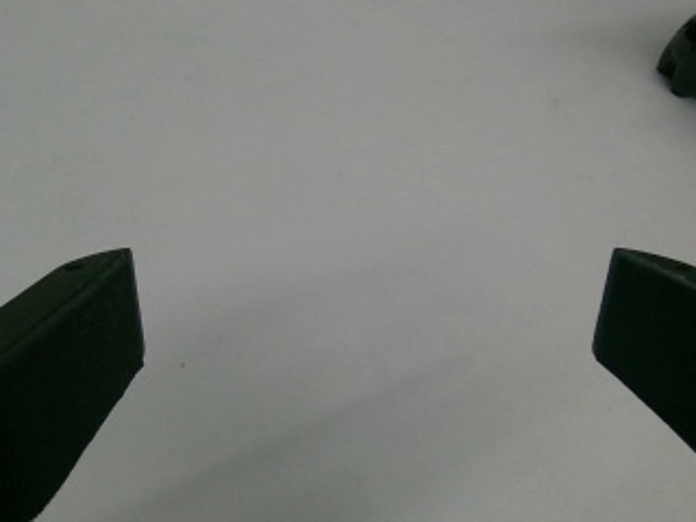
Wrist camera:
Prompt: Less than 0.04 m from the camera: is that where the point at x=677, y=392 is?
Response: no

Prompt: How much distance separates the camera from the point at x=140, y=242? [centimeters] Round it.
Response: 20 cm

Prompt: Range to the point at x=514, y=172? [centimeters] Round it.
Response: 26 cm

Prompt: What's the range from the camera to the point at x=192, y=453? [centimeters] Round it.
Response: 16 cm

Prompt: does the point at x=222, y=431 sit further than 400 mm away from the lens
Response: no

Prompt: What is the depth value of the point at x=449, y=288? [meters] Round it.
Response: 0.21 m

